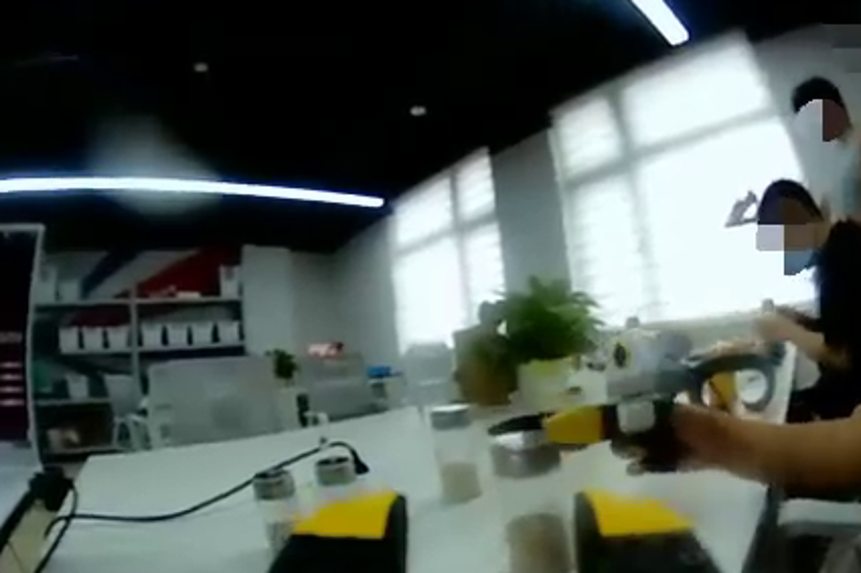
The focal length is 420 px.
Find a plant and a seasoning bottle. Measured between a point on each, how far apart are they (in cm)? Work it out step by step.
Plant: at (552, 322), depth ≈ 116.4 cm
Seasoning bottle: at (452, 420), depth ≈ 51.5 cm
Difference across the image ≈ 23.8 cm
Depth difference = 116.4 − 51.5 = 64.9 cm
Distance = √(difference across the image² + depth difference²) = √(23.8² + 64.9²) = 69.1 cm
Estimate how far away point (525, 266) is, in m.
3.347
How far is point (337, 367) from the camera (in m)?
2.455
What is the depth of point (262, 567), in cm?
31.5
